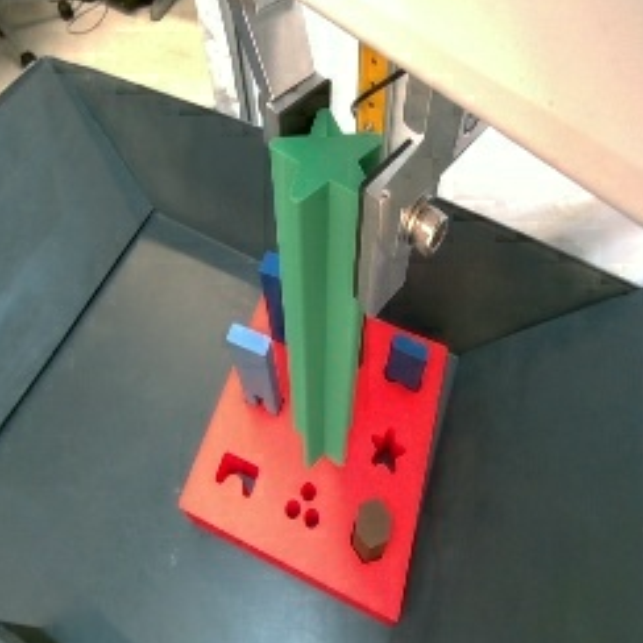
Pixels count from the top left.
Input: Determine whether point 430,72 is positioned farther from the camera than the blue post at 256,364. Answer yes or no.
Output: No.
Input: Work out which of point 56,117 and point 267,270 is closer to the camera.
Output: point 267,270
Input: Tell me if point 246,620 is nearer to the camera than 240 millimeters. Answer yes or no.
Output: No.
